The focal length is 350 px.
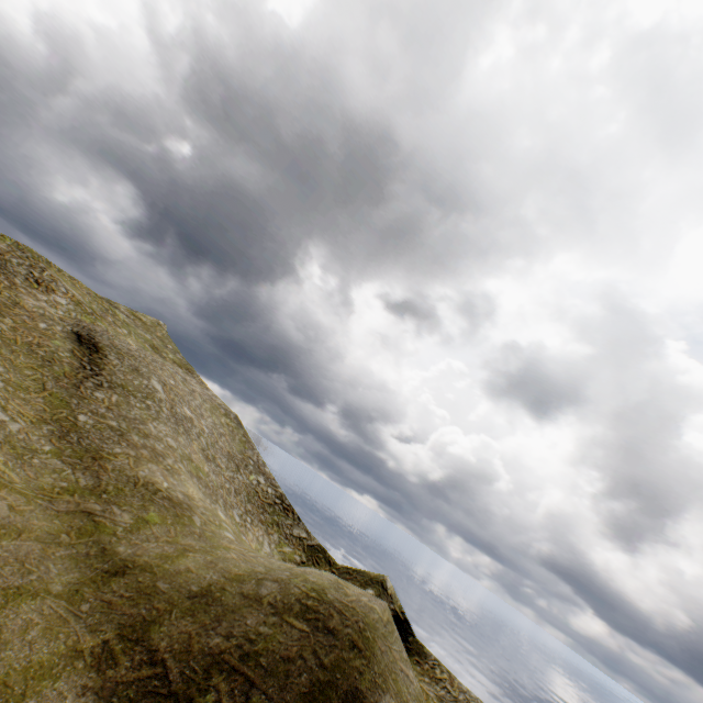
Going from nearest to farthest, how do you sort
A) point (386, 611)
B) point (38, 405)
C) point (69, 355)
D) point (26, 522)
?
point (26, 522) < point (386, 611) < point (38, 405) < point (69, 355)

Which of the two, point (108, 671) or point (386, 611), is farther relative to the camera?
point (386, 611)

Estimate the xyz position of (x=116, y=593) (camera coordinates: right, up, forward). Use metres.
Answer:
(-9.35, -9.65, 14.01)

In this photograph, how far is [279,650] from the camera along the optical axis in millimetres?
13547

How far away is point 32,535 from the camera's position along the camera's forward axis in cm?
1451

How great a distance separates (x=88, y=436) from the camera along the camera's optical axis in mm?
22484

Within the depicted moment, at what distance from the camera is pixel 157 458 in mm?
25734

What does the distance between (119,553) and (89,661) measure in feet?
17.4

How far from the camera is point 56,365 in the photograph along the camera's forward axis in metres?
26.7

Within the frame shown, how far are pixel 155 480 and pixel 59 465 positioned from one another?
17.2 ft

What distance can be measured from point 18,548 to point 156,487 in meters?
8.43

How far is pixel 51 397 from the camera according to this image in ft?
77.0

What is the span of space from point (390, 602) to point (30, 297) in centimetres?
4501

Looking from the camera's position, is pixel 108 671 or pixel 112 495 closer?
pixel 108 671

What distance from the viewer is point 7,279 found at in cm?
3162

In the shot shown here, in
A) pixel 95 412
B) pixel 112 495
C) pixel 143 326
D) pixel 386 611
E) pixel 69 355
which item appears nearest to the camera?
pixel 386 611

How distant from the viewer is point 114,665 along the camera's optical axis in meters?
11.5

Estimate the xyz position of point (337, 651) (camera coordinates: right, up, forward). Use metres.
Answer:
(-0.55, -12.09, 14.15)

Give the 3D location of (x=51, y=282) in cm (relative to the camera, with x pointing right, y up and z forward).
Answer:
(-3242, 741, 3794)

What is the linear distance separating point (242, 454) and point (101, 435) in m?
23.7

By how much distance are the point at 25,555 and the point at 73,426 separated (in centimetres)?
1066

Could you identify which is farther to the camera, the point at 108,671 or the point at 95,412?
the point at 95,412

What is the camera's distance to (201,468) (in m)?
32.8
